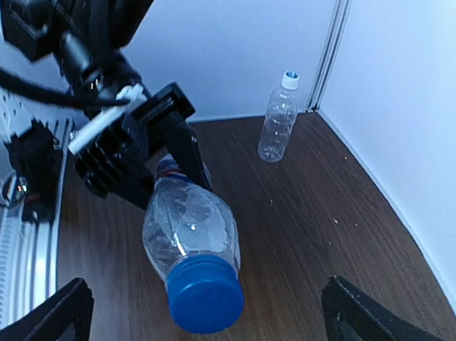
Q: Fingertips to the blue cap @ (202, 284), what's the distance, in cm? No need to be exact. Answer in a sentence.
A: The separation between the fingertips and the blue cap @ (202, 284) measures 1 cm.
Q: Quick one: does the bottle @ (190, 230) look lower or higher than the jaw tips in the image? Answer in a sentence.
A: The bottle @ (190, 230) is higher in the image.
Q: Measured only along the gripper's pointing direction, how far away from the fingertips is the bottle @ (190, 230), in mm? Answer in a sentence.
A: The forward distance from the fingertips along the gripper's axis to the bottle @ (190, 230) is 36 mm.
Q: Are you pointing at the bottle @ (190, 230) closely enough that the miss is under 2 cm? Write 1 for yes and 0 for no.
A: 1
